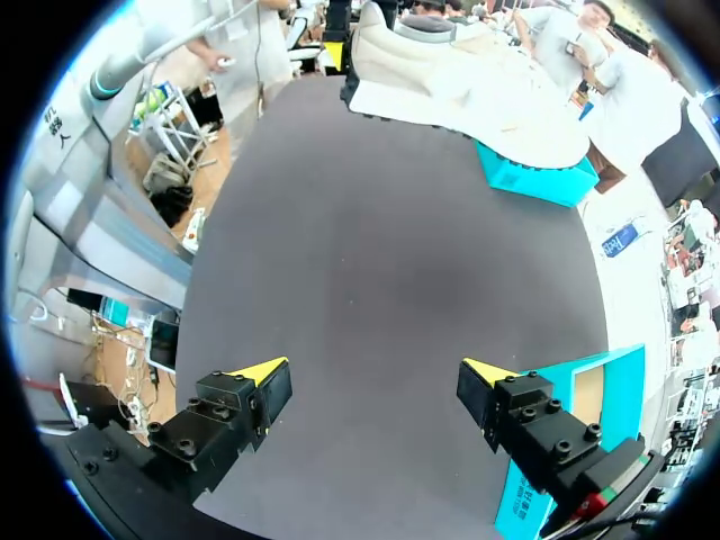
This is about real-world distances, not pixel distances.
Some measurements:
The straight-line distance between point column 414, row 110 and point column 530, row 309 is 0.401 m.
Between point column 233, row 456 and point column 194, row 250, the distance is 1.084 m.
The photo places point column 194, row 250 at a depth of 0.811 m.
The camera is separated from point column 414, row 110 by 0.176 m.
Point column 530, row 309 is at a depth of 0.386 m.
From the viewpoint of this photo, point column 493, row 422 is 0.069 m away.
